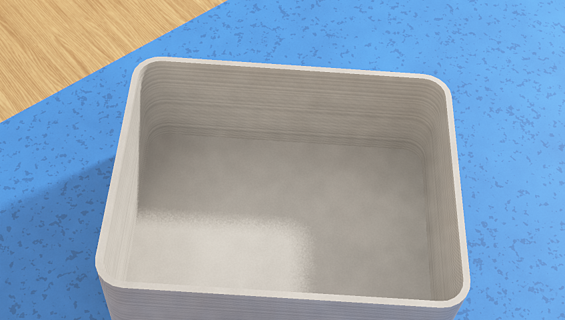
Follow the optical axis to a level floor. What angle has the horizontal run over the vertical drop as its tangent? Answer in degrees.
around 35°
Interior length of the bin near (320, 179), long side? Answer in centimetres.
around 14.7 centimetres
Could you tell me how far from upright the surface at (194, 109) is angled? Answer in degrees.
around 0°
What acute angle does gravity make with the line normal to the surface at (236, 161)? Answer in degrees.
around 0°
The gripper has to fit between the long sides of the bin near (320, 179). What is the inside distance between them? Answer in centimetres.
around 11.8 centimetres
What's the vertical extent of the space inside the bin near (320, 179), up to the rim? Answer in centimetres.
around 5.9 centimetres
